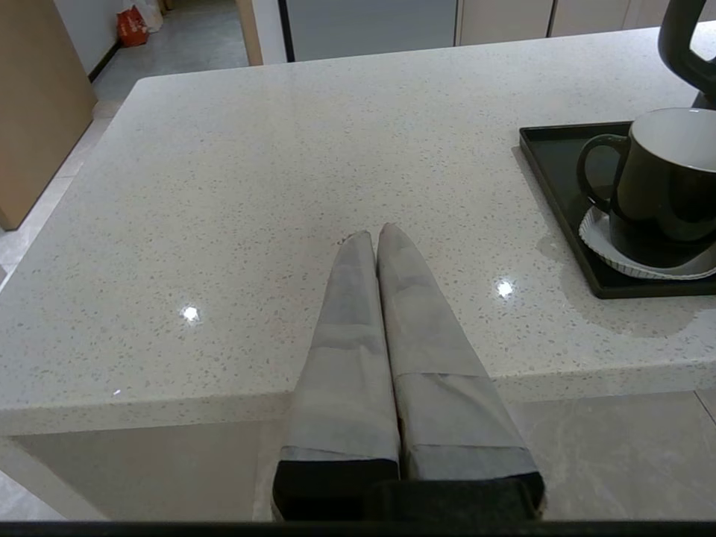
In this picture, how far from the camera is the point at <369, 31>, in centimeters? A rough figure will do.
165

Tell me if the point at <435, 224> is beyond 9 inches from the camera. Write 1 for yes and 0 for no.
1

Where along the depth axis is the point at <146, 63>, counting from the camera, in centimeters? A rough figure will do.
346

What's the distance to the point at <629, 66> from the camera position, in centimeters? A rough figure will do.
69

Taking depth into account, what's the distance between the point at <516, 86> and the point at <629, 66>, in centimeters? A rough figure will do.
17

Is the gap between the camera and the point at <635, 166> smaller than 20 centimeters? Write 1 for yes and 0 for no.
0

